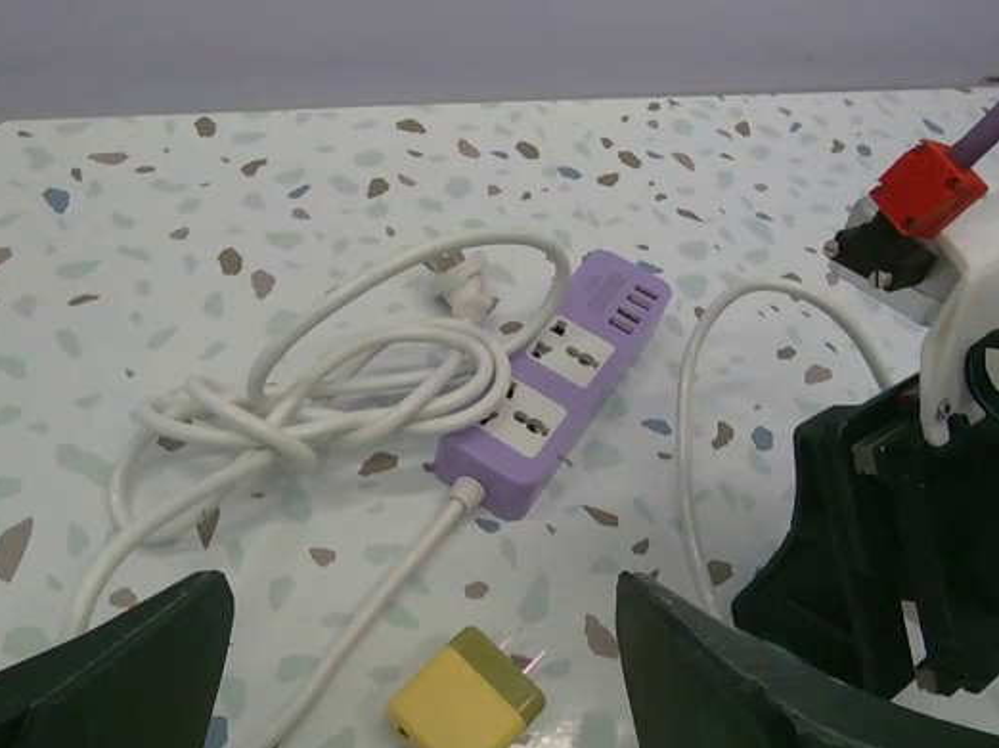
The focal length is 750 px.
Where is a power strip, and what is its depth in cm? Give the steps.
Location: (571, 368)
Edge pixels: (515, 354), (597, 413)
Size in pixels = sqrt((597 - 515)^2 + (413 - 354)^2) = 101 px
True size ≈ 4.7 cm
Distance from the camera = focal length * true size / size in pixels = 750 * 4.7 / 101 = 34.9 cm
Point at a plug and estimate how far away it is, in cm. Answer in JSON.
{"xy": [464, 708], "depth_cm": 26.0}
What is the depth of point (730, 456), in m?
0.37
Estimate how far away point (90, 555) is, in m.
0.30
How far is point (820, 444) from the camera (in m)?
0.23
